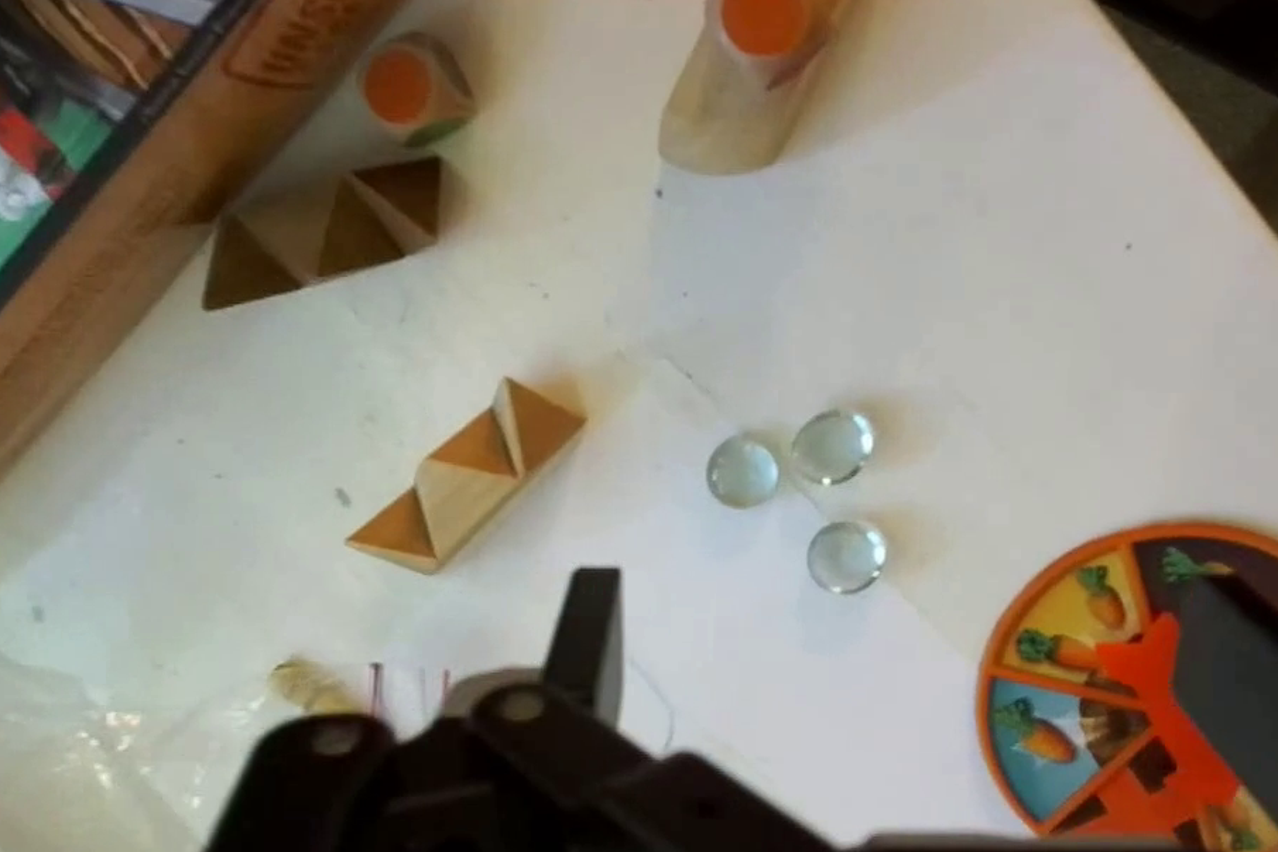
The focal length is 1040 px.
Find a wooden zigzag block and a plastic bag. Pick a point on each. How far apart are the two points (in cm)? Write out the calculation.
Wooden zigzag block: pixel (483, 465), depth ≈ 25.5 cm
Plastic bag: pixel (24, 800), depth ≈ 25.1 cm
Gap in the image plane ≈ 13.7 cm
Depth gap = 25.5 - 25.1 = 0.4 cm
Straight-line distance = √(gap in the image plane² + depth gap²) = √(13.7² + 0.4²) = 13.7 cm
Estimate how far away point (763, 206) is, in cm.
24.8
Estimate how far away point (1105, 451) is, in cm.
24.9
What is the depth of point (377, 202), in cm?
24.4
